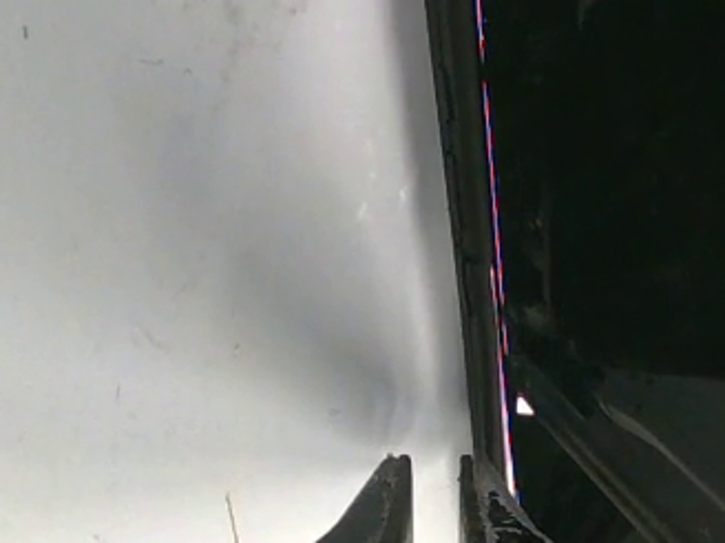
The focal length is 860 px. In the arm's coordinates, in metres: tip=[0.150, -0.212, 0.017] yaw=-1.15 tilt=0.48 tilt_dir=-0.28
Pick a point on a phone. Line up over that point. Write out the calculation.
Phone: at (666, 23)
Where the gripper would land: (416, 455)
Gap right in the picture ≈ 0.035 m
Gap up in the picture ≈ 0.072 m
Picture right, in the arm's axes = (cos(yaw), sin(yaw)) = (cos(-1.15), sin(-1.15)) = (0.408, -0.913)
Picture up, in the arm's axes = (-sin(yaw), cos(yaw)) = (0.913, 0.408)
Move = gap right · picture right + gap up · picture up = 0.035 · (0.408, -0.913) + 0.072 · (0.913, 0.408) = (0.080, -0.003) m
Target = tip + move = (0.150, -0.212) + (0.080, -0.003) = (0.230, -0.215) m
Distance to move = √(0.080² + (-0.003)²) = 0.080 m
Lined up before moving (within 0.02 m)? 0.080 ≥ 0.02, so no
